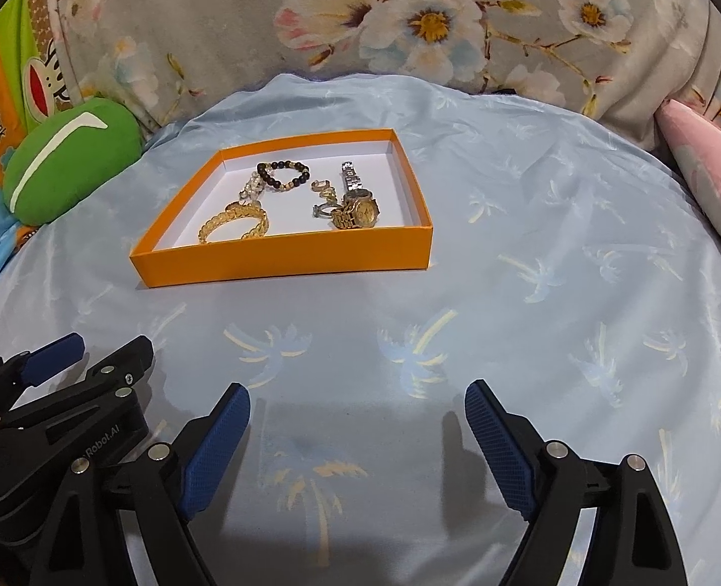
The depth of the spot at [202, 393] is 13.8 centimeters.
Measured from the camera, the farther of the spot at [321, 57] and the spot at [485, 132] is the spot at [321, 57].
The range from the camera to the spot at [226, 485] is 10.5 centimeters.
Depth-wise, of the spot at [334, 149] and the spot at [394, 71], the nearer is the spot at [334, 149].
